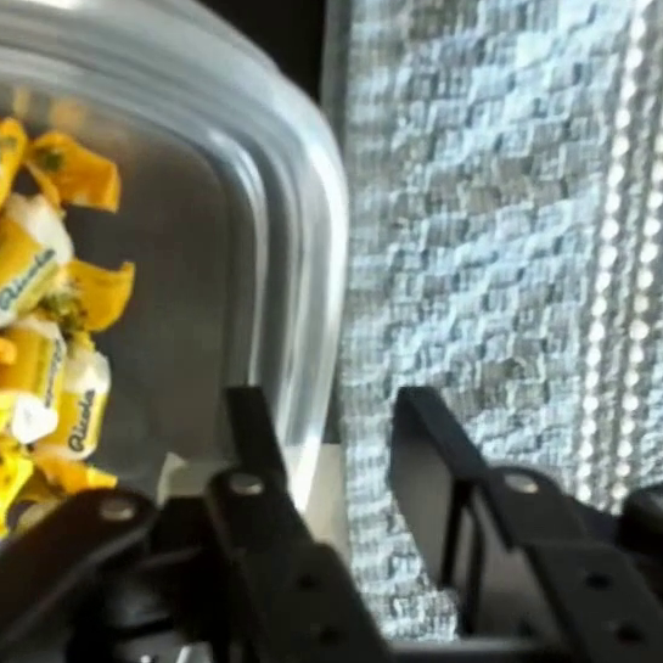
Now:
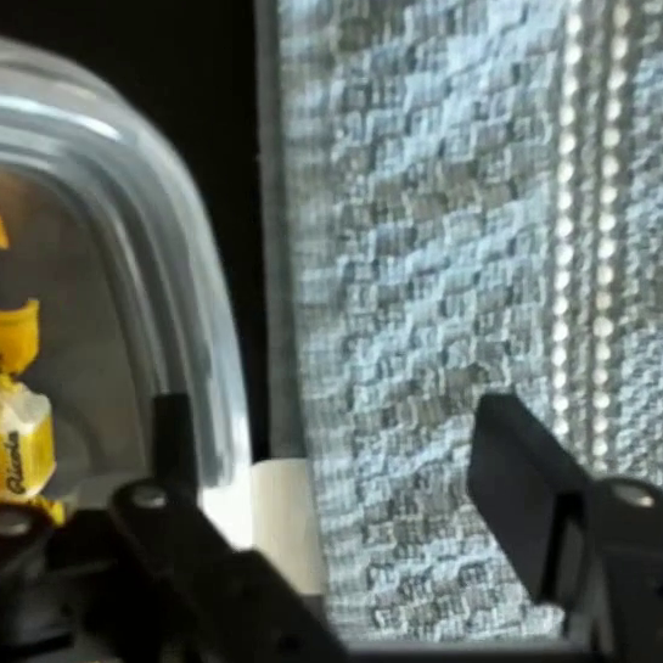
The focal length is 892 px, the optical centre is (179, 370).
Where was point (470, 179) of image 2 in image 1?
[523, 175]
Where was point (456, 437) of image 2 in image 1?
[487, 431]
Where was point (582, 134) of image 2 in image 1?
[635, 137]
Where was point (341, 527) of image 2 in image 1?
[367, 514]
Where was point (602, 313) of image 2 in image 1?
[639, 316]
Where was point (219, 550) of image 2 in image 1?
on the gripper
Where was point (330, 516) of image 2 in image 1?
[358, 503]
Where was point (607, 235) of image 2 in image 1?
[650, 239]
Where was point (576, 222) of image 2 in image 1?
[621, 224]
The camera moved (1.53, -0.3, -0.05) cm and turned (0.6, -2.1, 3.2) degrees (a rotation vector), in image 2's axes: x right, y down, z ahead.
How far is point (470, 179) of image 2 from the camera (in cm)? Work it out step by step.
Match in image 1: (523, 175)
Lens distortion: small
Without the rotation = (523, 175) rotated by (-0.6, 2.1, -3.2) degrees = (549, 162)
Disparity in x = 549 − 470 = 79 px
Pixels from centre = 549 − 179 = 370 px
Depth = (focal length × move right − pixels from centre × move ahead) / disparity = (892 × 1.53 − 370 × (-0.05)) / 79 = (1364.76 − (-18.5)) / 79 = 1383.26 / 79 = 17.5 cm
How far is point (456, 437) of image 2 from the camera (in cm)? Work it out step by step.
Match in image 1: (487, 431)
Lens distortion: small
Without the rotation = (487, 431) rotated by (-0.6, 2.1, -3.2) degrees = (528, 423)
Disparity in x = 528 − 456 = 72 px
Pixels from centre = 528 − 179 = 349 px
Depth = (focal length × move right − pixels from centre × move ahead) / disparity = (892 × 1.53 − 349 × (-0.05)) / 72 = (1364.76 − (-17.45)) / 72 = 1382.21 / 72 = 19.2 cm
